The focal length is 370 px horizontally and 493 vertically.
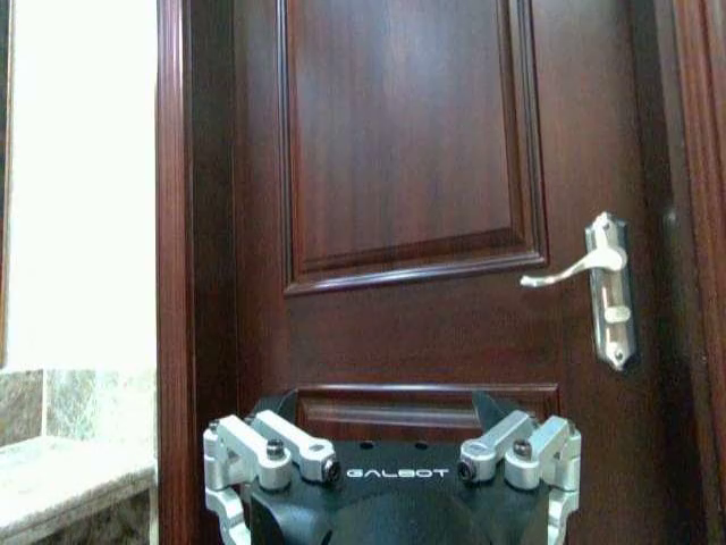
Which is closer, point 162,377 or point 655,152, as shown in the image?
point 655,152

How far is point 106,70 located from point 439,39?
74.8 centimetres

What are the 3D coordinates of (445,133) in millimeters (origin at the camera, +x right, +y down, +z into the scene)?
(119, -170, 573)

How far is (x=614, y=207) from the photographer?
47.4 centimetres

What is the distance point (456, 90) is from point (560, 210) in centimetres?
20.6

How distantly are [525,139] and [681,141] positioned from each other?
7.24 inches

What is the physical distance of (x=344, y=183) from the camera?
647 millimetres

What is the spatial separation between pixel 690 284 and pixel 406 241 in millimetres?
348

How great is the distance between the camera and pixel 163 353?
647 mm

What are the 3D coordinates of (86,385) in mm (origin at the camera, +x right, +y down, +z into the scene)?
(-574, 161, 743)

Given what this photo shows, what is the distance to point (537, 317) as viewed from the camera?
50.8 centimetres

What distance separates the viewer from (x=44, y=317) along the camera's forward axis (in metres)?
0.83

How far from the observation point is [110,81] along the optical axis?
2.665ft

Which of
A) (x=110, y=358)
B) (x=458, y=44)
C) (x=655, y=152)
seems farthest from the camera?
(x=110, y=358)

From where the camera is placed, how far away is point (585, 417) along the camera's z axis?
0.48 meters

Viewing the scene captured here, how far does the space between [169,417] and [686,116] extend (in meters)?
0.78

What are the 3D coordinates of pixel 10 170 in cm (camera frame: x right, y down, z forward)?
(-77.4, -17.6, 79.1)

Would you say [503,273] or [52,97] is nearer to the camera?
[503,273]

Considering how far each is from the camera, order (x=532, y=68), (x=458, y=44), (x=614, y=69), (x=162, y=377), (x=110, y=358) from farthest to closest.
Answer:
(x=110, y=358)
(x=162, y=377)
(x=458, y=44)
(x=532, y=68)
(x=614, y=69)

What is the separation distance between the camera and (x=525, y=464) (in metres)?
0.12

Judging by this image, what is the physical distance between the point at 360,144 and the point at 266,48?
0.913 feet

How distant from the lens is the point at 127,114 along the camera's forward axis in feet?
2.55

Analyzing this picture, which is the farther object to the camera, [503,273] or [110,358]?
[110,358]
